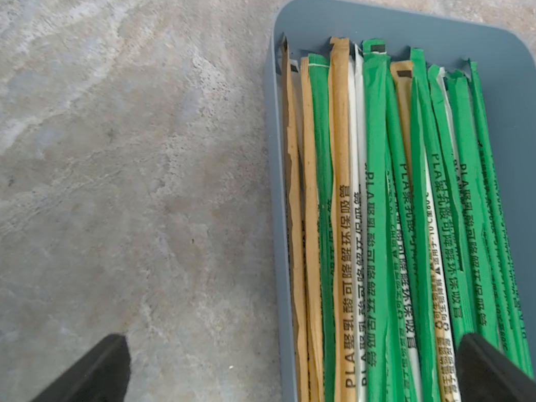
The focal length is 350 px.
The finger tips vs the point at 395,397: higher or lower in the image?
Higher.
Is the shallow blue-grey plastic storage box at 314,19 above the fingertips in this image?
Yes.
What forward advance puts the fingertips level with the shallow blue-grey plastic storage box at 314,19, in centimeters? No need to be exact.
Approx. 14 centimeters.
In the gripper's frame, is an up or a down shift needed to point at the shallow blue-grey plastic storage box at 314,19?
Up.
